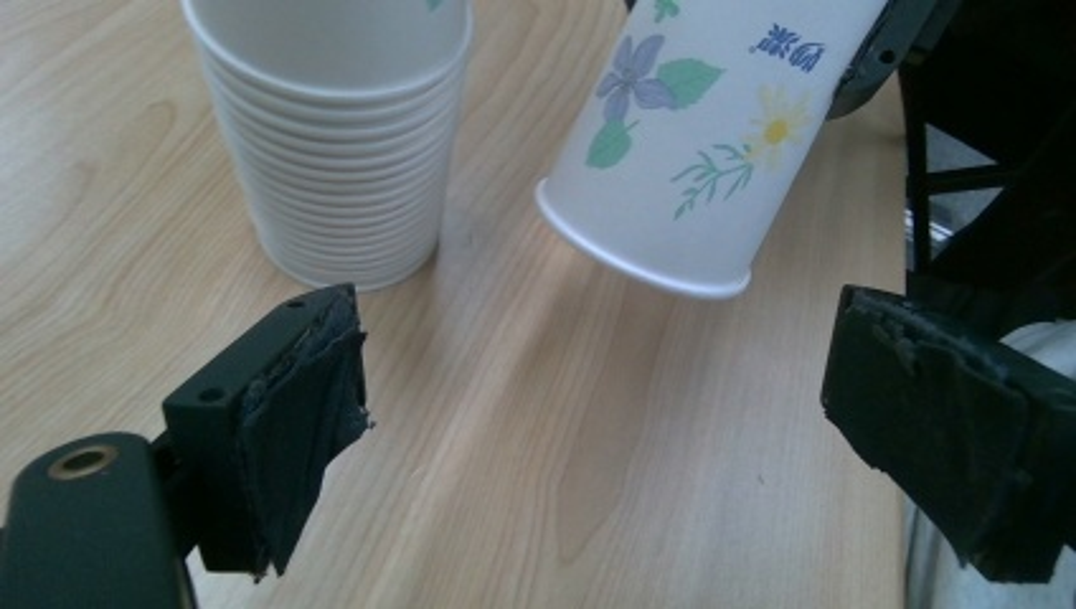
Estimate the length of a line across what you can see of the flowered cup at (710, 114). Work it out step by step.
Actual size: about 5.2 cm
Edge pixels: (607, 64), (801, 159)
Size in pixels = sqrt((801 - 607)^2 + (159 - 64)^2) = 216 px
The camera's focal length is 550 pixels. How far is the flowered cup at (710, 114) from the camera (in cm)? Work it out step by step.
Depth = focal length * actual size / size in pixels = 550 * 5.2 / 216 = 13.2 cm
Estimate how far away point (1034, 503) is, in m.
0.06
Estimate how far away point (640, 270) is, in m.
0.13
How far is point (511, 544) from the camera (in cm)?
18.1
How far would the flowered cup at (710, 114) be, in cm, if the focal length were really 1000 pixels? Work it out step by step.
Depth = focal length * actual size / size in pixels = 1000 * 5.2 / 216 = 24.1 cm
